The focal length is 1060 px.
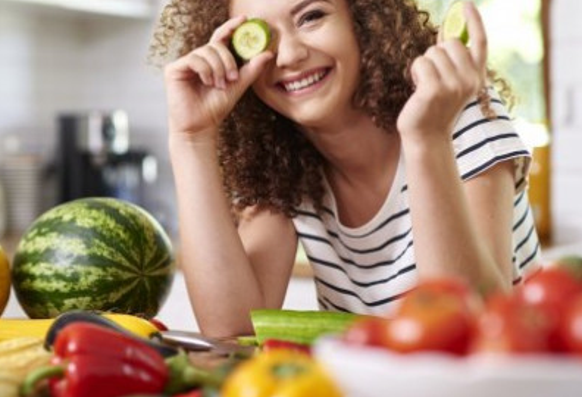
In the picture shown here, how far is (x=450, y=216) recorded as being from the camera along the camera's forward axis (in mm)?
1385

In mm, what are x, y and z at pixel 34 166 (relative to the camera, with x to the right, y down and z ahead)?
(-938, -115, 3862)

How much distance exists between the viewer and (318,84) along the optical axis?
69.2 inches

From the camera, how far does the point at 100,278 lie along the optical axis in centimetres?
172

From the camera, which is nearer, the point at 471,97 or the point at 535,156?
the point at 471,97

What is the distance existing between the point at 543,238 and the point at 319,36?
1.82 meters

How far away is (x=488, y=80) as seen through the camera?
6.41 feet

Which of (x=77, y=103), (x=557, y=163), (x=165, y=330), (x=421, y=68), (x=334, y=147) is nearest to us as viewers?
(x=421, y=68)

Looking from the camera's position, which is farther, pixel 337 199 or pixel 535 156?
pixel 535 156

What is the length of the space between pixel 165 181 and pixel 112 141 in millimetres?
462

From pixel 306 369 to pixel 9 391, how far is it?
0.40 m

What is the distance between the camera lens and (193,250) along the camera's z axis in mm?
1782

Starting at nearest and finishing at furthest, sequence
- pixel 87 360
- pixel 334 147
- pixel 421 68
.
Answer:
pixel 87 360
pixel 421 68
pixel 334 147

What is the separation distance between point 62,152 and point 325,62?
7.48 ft

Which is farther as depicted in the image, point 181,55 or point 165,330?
point 181,55

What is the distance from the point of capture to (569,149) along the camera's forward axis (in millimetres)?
3379

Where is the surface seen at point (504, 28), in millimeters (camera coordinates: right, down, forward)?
(739, -587, 3659)

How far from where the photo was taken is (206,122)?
1801 mm

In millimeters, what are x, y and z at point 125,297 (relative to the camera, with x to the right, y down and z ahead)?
(-273, 163, 1755)

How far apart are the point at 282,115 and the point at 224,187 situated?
7.2 inches

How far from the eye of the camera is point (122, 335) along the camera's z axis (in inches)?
43.9

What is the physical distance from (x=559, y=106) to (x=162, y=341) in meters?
2.33

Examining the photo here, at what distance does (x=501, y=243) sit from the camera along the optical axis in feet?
5.34
